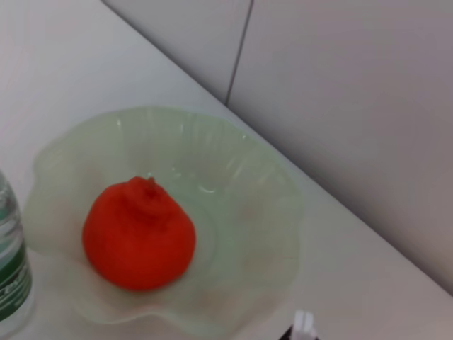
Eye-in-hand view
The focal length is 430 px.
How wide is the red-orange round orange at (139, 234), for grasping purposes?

0.086 m

